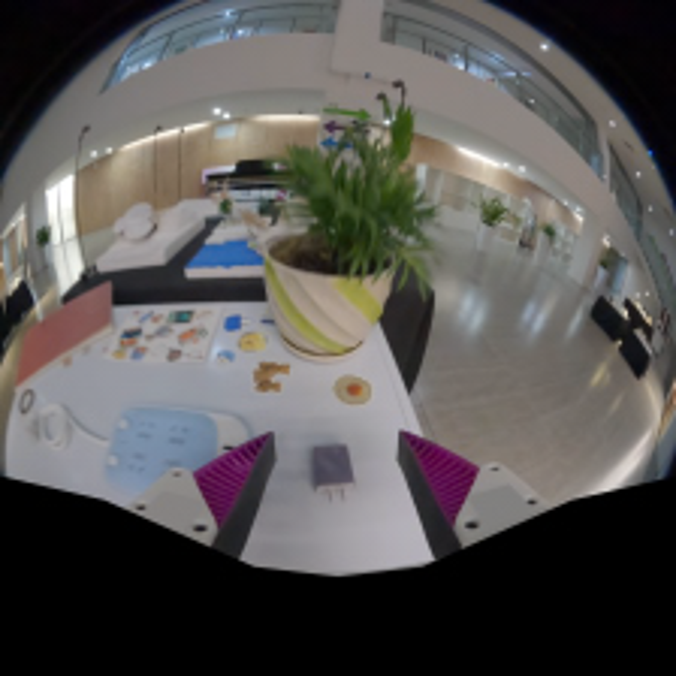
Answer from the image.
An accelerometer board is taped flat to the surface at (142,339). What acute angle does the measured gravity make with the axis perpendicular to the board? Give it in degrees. 1°
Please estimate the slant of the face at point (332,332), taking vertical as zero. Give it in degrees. 10°
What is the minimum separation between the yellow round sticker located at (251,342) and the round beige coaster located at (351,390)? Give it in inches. 5.1 in
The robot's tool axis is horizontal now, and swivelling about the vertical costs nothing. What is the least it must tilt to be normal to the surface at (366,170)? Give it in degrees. 48°
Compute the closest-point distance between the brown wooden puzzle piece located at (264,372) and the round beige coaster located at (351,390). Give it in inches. 2.8 in
